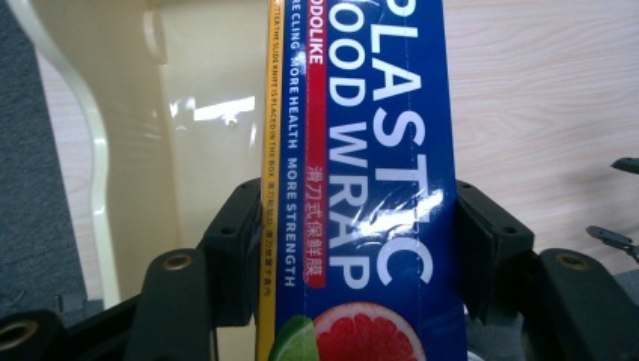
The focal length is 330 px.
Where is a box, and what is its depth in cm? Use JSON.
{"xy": [360, 303], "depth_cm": 8.2}
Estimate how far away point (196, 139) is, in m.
0.359
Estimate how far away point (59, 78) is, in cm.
33.0
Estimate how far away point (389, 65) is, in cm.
10.0
